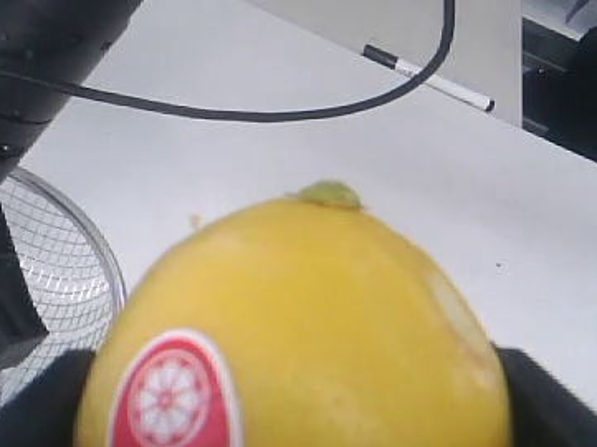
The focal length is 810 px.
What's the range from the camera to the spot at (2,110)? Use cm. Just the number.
26.8

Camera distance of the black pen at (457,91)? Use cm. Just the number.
75.7

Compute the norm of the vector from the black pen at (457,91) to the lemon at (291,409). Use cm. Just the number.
70.3

